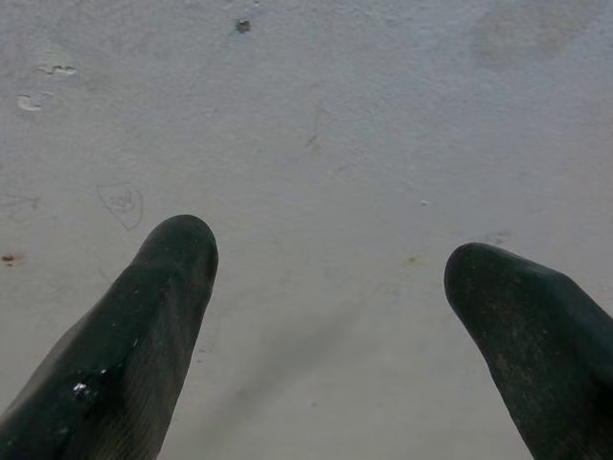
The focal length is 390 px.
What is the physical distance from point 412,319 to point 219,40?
0.931 feet

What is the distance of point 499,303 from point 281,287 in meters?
0.255

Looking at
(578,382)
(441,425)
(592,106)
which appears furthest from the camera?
(441,425)

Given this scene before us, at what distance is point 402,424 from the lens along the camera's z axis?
49.0 cm

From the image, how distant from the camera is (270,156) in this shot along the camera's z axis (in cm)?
25.3

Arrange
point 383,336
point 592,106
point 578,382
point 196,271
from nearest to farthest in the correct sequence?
1. point 578,382
2. point 196,271
3. point 592,106
4. point 383,336

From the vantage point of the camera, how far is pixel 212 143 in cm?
24.5

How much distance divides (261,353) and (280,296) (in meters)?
0.078

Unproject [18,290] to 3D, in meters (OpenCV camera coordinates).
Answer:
(-0.225, 0.048, 0.305)

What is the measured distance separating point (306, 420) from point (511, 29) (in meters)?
0.431

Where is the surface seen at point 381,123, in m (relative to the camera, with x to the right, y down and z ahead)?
(0.046, -0.067, 0.245)

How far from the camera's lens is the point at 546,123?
25.4 centimetres

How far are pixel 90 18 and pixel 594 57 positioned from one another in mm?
283

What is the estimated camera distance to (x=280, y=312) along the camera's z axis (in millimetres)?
344

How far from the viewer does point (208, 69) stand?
218mm

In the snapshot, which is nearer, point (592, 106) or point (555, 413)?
point (555, 413)

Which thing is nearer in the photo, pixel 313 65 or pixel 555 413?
pixel 555 413

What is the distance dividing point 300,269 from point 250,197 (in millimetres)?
78

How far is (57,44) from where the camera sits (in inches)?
8.08

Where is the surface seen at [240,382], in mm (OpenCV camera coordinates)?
(-68, 157, 401)

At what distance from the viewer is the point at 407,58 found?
22.3 centimetres

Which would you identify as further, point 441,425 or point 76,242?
point 441,425

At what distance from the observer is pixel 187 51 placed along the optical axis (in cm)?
21.2
